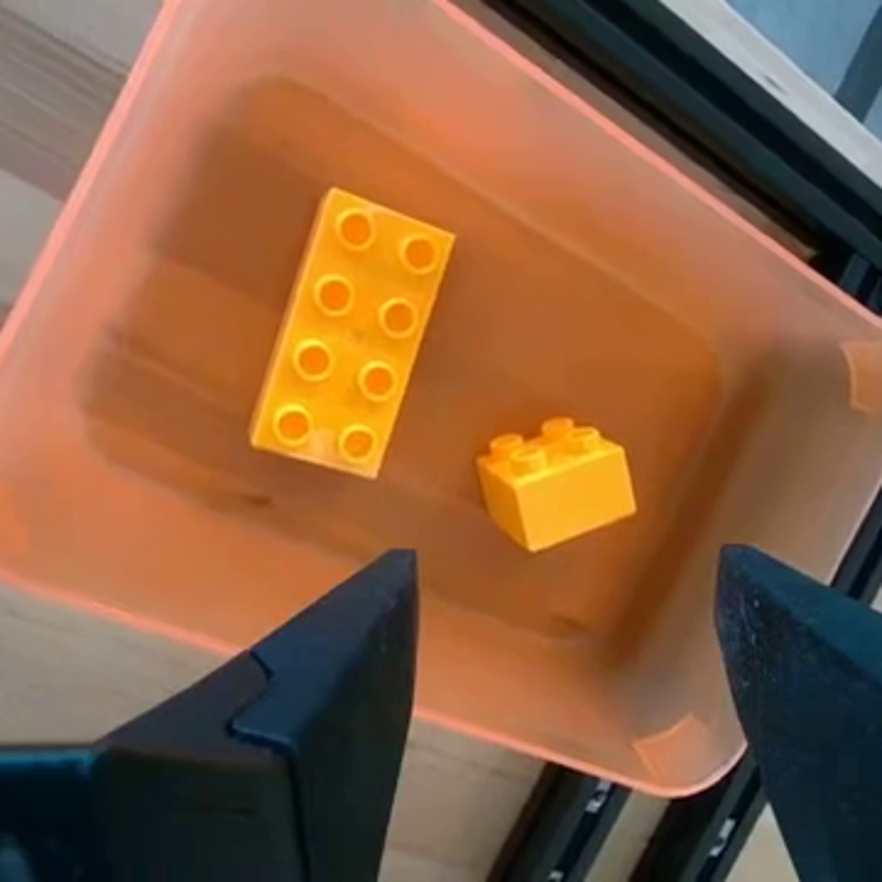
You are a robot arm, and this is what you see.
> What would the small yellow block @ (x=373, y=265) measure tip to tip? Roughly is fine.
6 cm.
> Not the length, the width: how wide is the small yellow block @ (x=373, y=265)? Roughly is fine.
3 cm.
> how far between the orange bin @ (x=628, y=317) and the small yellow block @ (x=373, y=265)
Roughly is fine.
9 cm.
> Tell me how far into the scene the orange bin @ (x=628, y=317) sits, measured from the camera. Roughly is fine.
24 cm.
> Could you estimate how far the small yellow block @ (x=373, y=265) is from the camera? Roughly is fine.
19 cm.
